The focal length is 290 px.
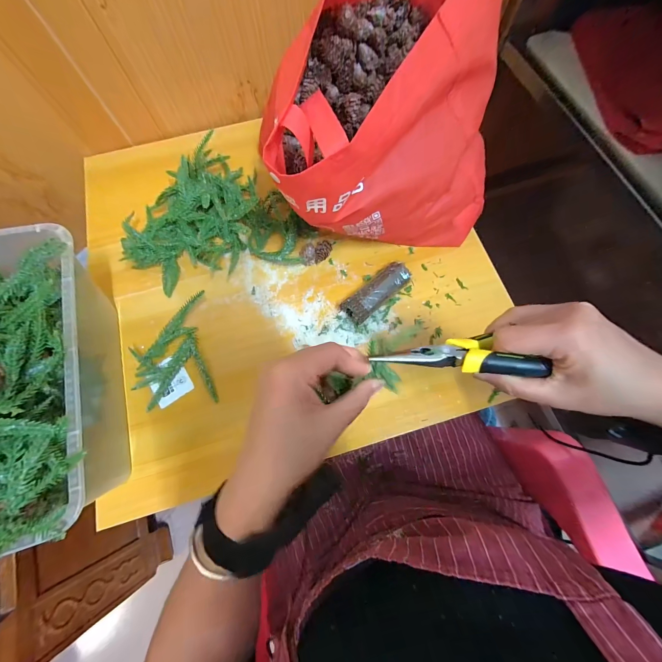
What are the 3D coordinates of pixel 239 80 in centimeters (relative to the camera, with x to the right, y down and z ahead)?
(-15.7, -42.9, 49.7)

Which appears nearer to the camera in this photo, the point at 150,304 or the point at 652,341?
the point at 150,304

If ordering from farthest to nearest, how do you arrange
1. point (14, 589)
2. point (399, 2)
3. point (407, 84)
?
point (14, 589)
point (399, 2)
point (407, 84)

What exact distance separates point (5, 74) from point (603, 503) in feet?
3.202

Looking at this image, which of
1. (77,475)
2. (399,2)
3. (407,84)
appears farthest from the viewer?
(399,2)

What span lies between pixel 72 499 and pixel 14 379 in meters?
0.112

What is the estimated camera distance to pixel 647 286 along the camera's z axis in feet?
1.519

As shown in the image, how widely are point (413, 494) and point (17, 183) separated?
869 mm

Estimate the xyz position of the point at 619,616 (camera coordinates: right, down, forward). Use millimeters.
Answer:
(153, 152, 154)

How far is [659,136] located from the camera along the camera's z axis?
17.21 inches

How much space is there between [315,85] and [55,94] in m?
0.407

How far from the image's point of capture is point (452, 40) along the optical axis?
28.1cm

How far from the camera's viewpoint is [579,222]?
54.5 cm

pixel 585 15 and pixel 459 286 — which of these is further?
pixel 585 15

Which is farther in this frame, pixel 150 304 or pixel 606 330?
pixel 150 304

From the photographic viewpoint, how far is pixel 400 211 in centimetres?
37.1

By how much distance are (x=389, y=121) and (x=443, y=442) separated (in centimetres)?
39.9

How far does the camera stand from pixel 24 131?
1.586ft

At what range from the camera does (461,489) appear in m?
0.385

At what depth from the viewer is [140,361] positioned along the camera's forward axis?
0.385 meters

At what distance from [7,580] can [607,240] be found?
1.086 meters

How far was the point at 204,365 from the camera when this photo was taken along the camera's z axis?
39.3 centimetres

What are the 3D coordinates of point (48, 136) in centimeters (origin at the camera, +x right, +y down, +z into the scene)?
(-48.3, -33.3, 49.7)
